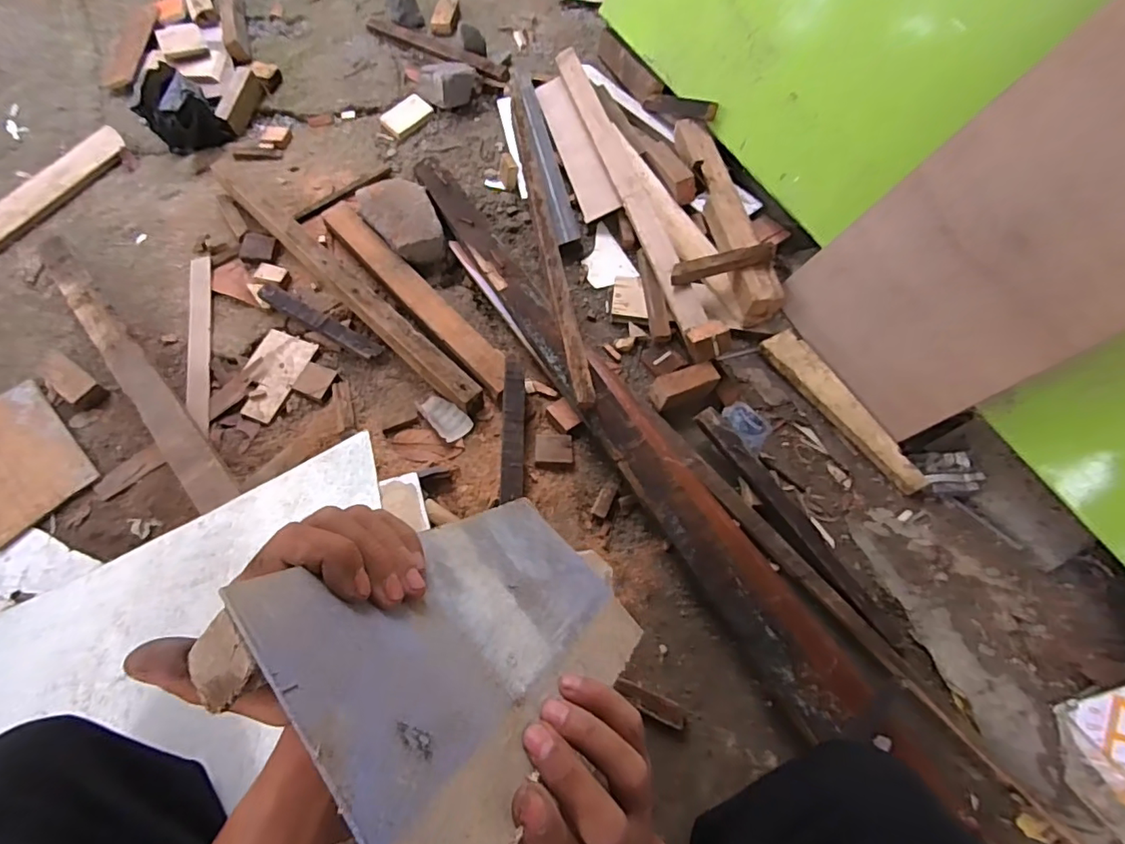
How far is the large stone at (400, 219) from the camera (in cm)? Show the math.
Opposite edges: (365, 186), (442, 267)
Physical size: about 22.4 cm
Apparent size = sqrt((442 - 365)^2 + (267 - 186)^2) = 112 px
Focal length: about 540 px
Distance from the camera = focal length * physical size / apparent size = 540 * 22.4 / 112 = 108.0 cm
